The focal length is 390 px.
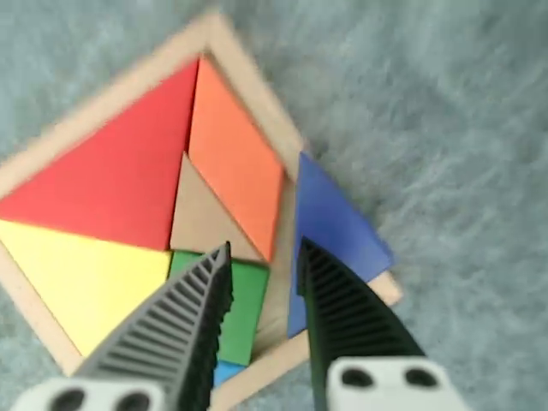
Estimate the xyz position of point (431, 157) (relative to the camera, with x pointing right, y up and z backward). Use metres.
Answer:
(0.058, 0.016, -0.137)

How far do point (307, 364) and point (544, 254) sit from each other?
9.5 centimetres

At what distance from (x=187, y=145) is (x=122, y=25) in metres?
0.046

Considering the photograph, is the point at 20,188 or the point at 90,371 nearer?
the point at 90,371

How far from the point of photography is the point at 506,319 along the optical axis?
0.143 metres

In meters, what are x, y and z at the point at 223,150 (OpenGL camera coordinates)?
(-0.014, 0.017, -0.131)

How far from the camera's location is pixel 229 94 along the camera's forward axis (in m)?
0.129

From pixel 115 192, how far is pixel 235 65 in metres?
0.060

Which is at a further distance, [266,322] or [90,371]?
[266,322]

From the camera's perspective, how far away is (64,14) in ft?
0.434

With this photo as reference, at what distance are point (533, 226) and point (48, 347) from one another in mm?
179

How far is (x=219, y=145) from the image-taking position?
13.1 centimetres

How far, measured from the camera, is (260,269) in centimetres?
13.7

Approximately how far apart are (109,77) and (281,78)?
0.195 feet

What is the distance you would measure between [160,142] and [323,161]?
57 millimetres

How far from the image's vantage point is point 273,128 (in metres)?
0.128

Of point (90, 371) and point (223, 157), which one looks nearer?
point (90, 371)

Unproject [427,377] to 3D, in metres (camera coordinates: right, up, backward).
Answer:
(0.031, -0.034, -0.075)

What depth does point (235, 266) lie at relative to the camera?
0.449ft

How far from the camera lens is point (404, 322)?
143 mm

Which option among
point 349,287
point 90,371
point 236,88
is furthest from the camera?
point 236,88

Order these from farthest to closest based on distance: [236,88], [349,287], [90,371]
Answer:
[236,88], [349,287], [90,371]

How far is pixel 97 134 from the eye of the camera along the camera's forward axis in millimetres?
134
